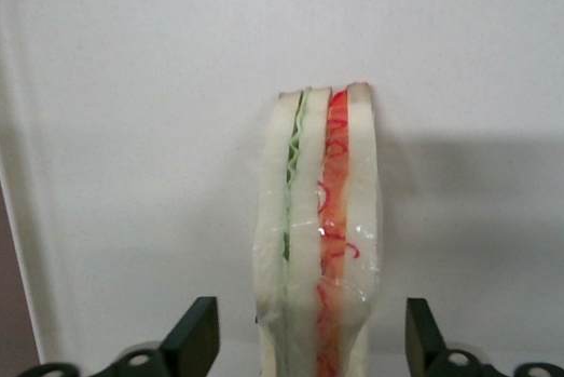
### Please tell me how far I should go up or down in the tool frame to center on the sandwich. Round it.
3 cm up in the tool frame.

